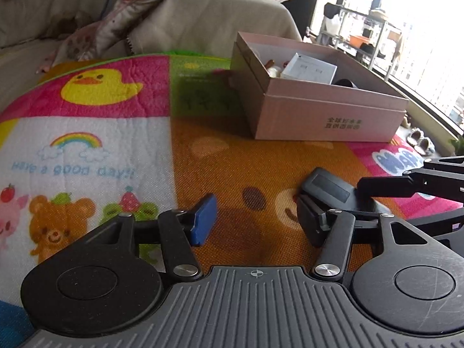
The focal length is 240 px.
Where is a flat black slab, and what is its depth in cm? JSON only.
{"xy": [332, 192], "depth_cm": 19.3}
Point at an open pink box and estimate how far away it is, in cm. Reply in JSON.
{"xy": [319, 120], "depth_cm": 24.6}
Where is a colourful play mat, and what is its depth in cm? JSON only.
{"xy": [95, 136], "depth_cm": 19.6}
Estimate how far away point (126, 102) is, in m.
0.256
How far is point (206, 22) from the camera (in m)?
0.418
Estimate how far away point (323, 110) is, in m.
0.239
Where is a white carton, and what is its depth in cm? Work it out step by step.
Pixel: (310, 70)
Edge pixels: (286, 65), (335, 73)
Apparent size = √((335 - 286)² + (73 - 65)²) = 50 px
Actual size ≈ 7.2 cm
Distance = focal length × actual size / apparent size = 240 × 7.2 / 50 = 34.6 cm
